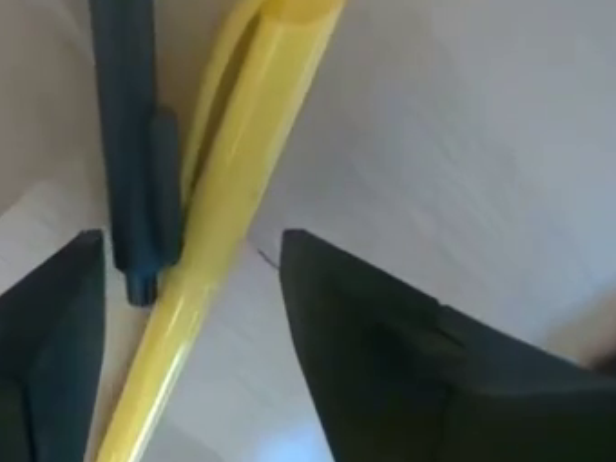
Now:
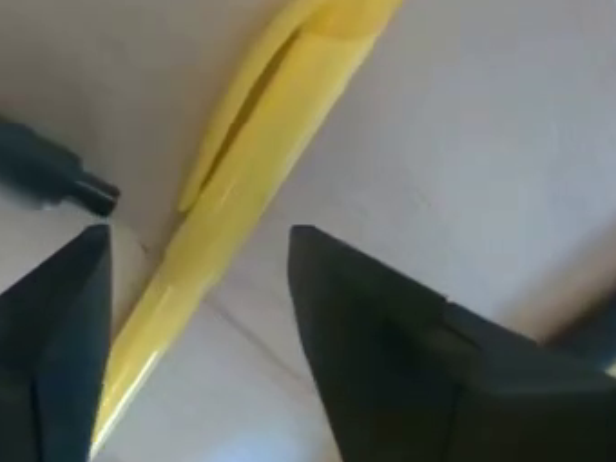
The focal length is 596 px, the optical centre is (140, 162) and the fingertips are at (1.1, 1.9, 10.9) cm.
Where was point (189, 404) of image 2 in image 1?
[243, 380]
